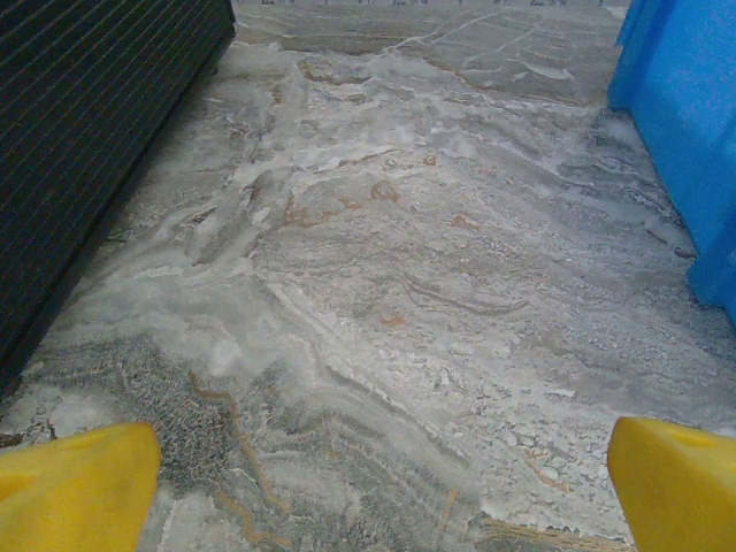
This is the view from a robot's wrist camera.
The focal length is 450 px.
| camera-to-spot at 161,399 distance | 16.2 cm |
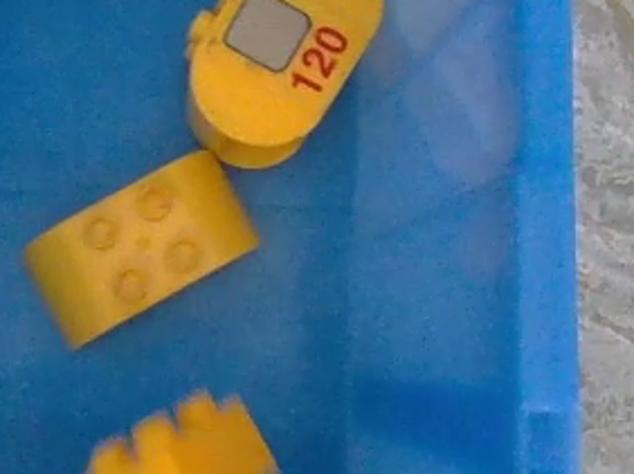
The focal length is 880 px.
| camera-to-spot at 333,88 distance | 23.6 cm |
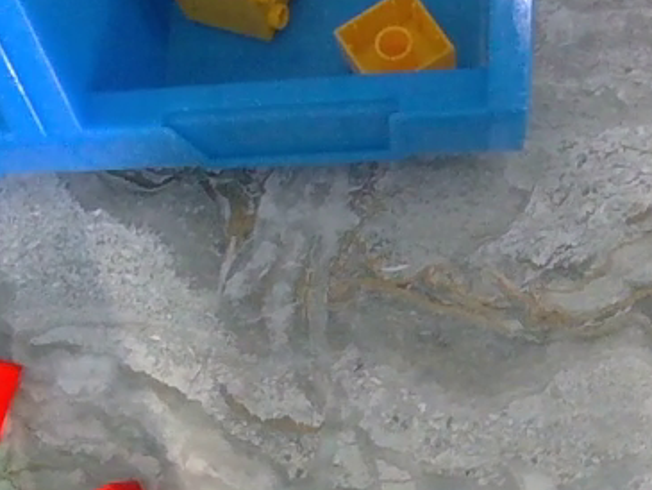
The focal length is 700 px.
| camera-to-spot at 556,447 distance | 22.7 cm |
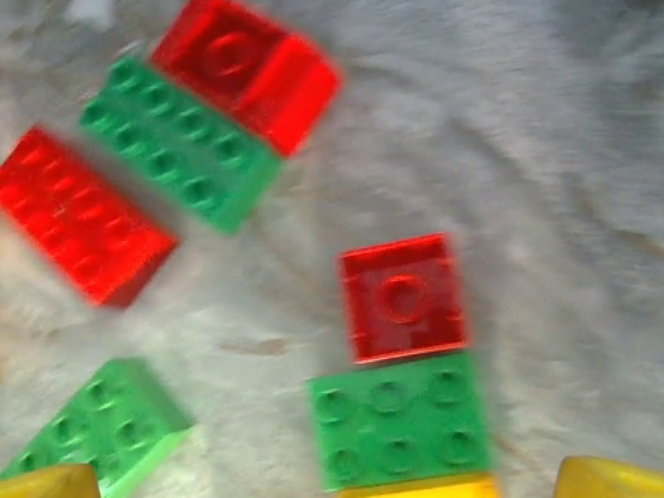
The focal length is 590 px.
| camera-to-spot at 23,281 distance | 21.5 cm |
